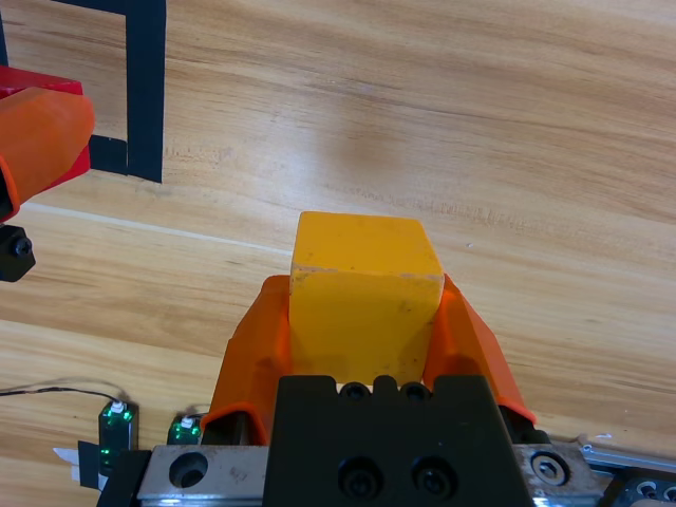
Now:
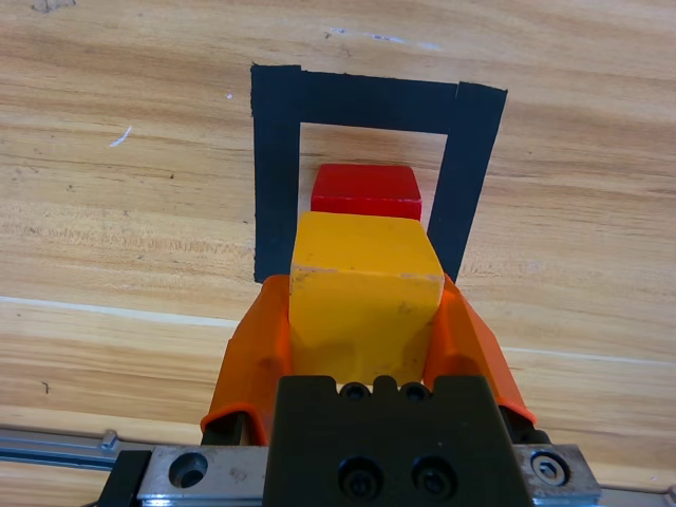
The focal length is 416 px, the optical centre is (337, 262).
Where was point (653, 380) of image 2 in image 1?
hidden
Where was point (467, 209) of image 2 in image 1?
[157, 90]
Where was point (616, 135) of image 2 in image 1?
[264, 29]
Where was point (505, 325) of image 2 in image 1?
[216, 214]
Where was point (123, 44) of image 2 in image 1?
out of view
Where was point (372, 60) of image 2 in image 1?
out of view
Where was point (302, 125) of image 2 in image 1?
out of view
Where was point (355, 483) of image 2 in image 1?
on the gripper
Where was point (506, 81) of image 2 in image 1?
out of view
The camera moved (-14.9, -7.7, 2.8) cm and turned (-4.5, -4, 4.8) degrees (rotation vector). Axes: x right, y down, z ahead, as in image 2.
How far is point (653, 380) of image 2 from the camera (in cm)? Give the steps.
Same point in image 1: hidden, so can't triangulate
Depth by eye ≈ 23.6 cm
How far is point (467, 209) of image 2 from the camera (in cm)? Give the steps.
Same point in image 1: (157, 90)
Lens distortion: small
Corrected for the turn = (157, 90) rotated by (4.5, 4, -4.8) degrees = (170, 71)
Disparity in x = 170 - 467 = -297 px
Pixels from centre = 170 - 337 = -167 px
Depth = (focal length × move right - pixels from centre × move ahead) / disparity = (416 × (-14.9) - (-167) × 2.8) / (-297) = (-6198.4 - (-467.6)) / (-297) = -5730.8 / (-297) = 19.3 cm
